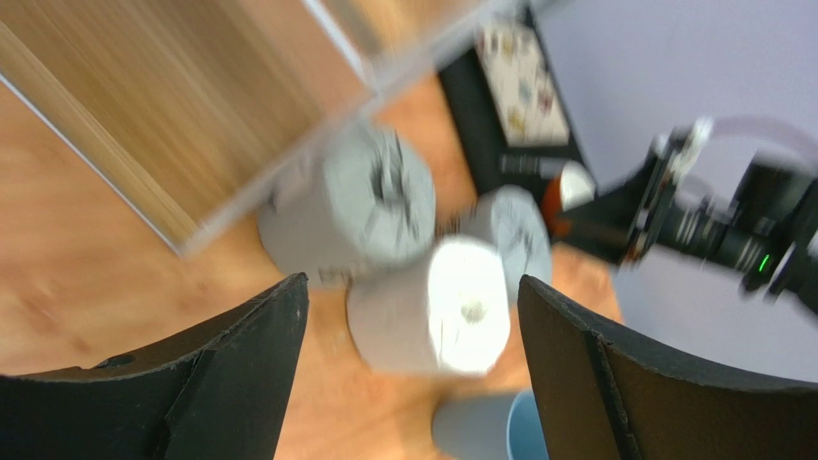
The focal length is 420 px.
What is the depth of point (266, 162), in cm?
35.8
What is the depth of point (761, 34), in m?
0.64
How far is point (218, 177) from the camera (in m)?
0.33
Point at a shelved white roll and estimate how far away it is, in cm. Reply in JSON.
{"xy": [427, 310], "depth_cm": 30.5}
